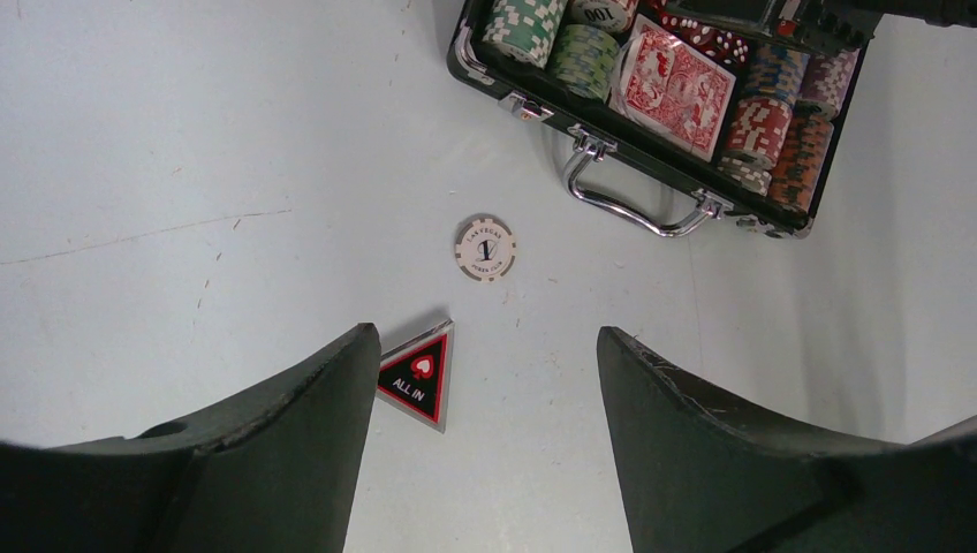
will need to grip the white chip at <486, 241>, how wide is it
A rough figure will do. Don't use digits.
Four centimetres
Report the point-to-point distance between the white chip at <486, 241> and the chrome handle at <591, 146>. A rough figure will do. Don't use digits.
Nine centimetres
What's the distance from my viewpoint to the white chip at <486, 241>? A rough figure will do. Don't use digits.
Thirty-one centimetres
